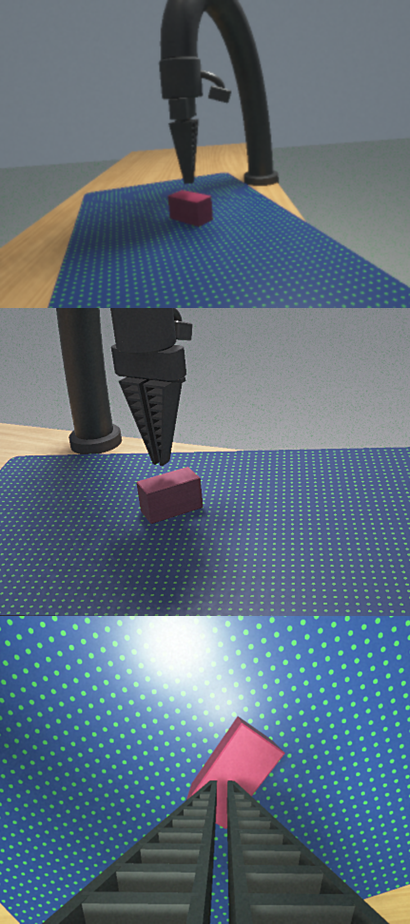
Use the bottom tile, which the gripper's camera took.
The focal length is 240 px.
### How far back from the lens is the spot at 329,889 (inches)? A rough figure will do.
2 in

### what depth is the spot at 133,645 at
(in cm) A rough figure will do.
20 cm

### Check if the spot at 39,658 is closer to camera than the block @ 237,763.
no

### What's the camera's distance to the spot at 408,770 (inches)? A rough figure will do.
9 in

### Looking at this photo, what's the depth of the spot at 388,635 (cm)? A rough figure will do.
18 cm

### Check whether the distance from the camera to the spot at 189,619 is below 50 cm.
yes

